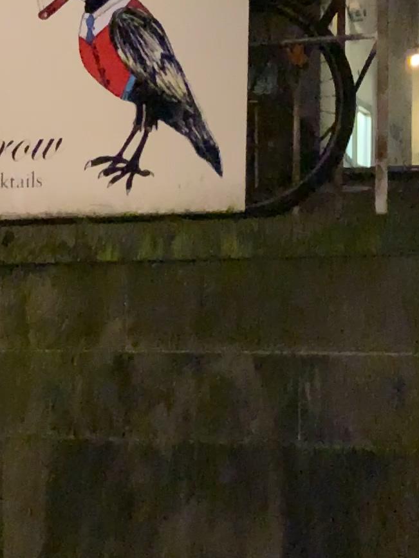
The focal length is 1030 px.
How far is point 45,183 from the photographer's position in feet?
9.14

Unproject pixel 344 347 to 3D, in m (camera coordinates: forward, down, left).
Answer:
(2.51, 0.17, -0.33)

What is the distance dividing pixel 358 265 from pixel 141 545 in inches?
35.9

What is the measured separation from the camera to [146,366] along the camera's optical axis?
264 cm

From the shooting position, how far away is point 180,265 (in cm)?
263

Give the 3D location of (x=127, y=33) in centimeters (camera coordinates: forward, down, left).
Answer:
(276, -65, 22)

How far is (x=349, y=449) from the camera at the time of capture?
250cm

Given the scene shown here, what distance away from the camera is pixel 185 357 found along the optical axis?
2.62m

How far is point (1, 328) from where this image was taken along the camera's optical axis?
2.74m

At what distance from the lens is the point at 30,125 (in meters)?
2.81

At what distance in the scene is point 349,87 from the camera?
2.85 meters

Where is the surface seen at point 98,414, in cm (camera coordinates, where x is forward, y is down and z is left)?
(267, 36, 29)

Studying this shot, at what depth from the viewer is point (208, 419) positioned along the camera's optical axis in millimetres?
2595
